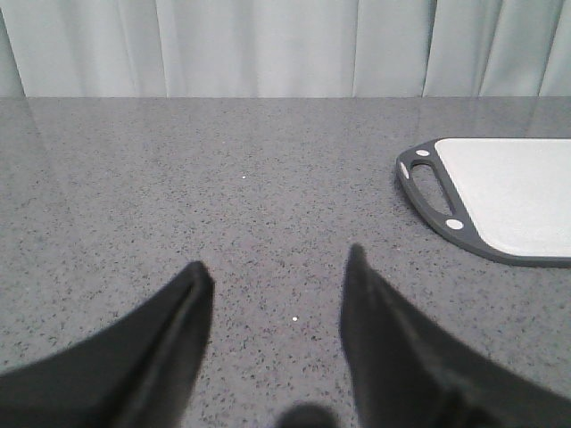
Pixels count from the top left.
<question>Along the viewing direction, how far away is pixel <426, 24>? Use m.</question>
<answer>0.674</answer>
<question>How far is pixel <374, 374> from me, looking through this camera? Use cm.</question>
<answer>9.6</answer>
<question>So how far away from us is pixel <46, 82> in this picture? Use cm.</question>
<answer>75.5</answer>
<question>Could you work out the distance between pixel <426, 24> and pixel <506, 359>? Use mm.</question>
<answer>537</answer>
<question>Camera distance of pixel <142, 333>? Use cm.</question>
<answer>8.1</answer>
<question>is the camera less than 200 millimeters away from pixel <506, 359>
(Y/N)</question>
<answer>N</answer>
